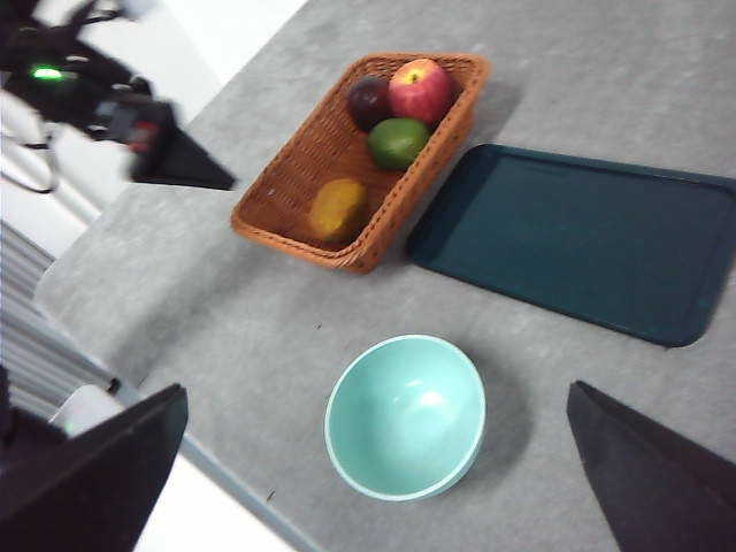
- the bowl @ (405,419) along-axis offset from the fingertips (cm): 24.5
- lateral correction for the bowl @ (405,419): right
